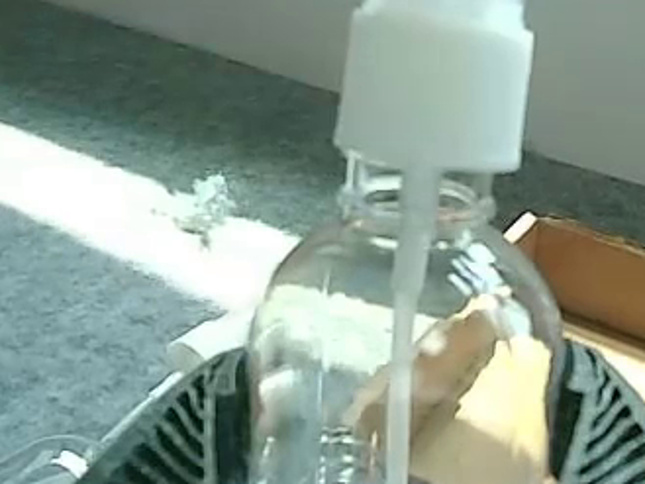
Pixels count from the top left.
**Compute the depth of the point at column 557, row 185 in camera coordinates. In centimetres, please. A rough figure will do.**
46 cm

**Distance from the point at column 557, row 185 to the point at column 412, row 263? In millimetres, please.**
367 mm

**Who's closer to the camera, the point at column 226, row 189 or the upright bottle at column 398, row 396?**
The upright bottle at column 398, row 396

